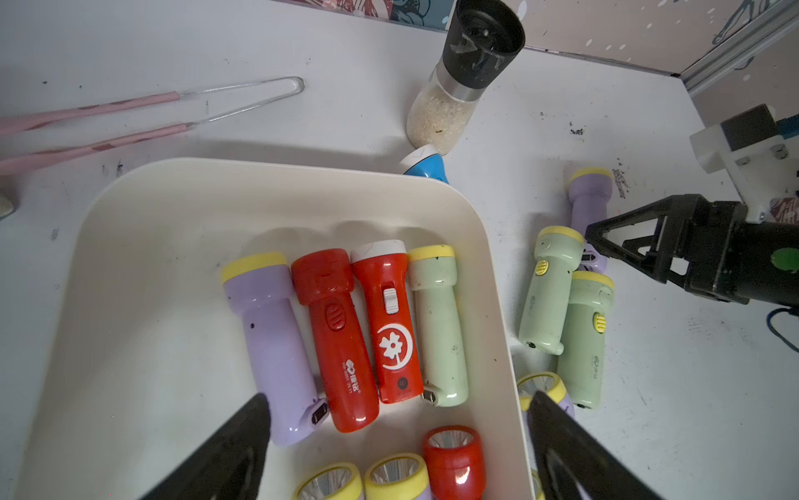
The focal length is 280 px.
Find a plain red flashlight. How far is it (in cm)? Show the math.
Position in the image: (335, 341)
Edge pixels: (315, 347), (362, 334)
Size in the image = sqrt((362 - 315)**2 + (347 - 334)**2) = 49 px
True size ~ 3.4 cm
Depth = focal length * true size / size in the image = 280 * 3.4 / 49 = 19.4 cm
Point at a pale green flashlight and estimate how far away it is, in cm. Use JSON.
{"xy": [439, 328], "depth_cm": 22.7}
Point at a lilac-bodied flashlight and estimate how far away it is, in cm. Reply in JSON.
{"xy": [269, 346], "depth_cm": 18.9}
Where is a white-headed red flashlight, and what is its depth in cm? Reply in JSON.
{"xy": [390, 328], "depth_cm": 21.5}
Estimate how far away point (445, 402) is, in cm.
21.5
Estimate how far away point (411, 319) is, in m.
0.244
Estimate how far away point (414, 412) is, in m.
0.235
